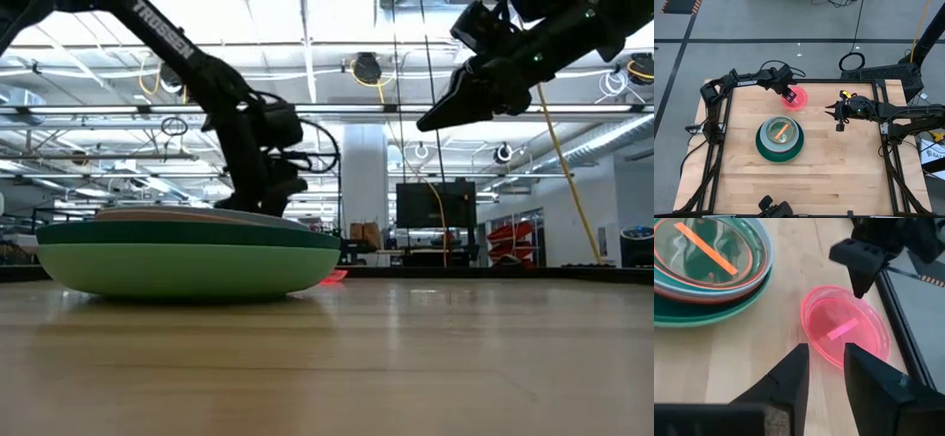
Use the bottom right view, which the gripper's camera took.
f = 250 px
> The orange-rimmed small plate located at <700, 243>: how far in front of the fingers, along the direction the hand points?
9 in.
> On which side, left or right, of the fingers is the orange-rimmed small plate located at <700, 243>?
Left.
